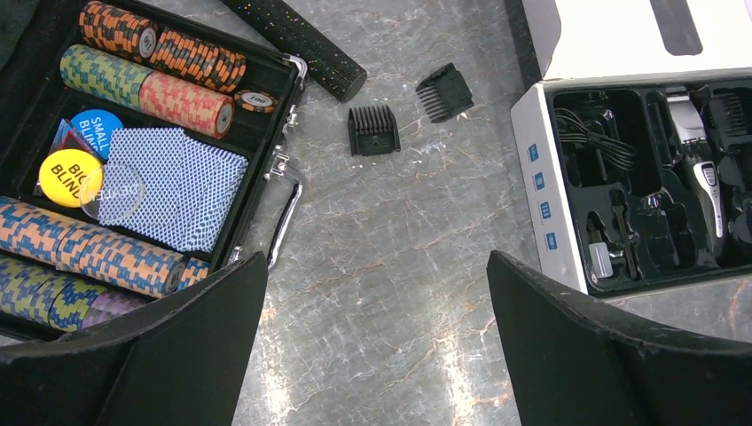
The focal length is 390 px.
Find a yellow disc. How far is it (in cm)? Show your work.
Position in the image: (66, 168)
Endpoints: (53, 200), (79, 150)
Size in pixels = √((79 − 53)² + (200 − 150)²) = 56 px
Actual size ≈ 4.8 cm
Distance = focal length × actual size / size in pixels = 390 × 4.8 / 56 = 33.4 cm
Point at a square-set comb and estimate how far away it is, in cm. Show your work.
Position in the image: (445, 95)
Endpoints: (423, 105), (465, 82)
Size in pixels = √((465 − 423)² + (105 − 82)²) = 48 px
Actual size ≈ 4.8 cm
Distance = focal length × actual size / size in pixels = 390 × 4.8 / 48 = 39.0 cm
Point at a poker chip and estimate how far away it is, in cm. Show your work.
Position in the image: (254, 101)
Endpoints: (235, 98), (277, 104)
Size in pixels = √((277 − 235)² + (104 − 98)²) = 42 px
Actual size ≈ 3.8 cm
Distance = focal length × actual size / size in pixels = 390 × 3.8 / 42 = 35.3 cm
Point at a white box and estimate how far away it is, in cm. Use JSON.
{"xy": [599, 43], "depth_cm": 37.3}
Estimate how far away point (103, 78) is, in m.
0.318
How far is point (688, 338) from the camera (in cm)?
6.9
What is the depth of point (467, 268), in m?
0.380
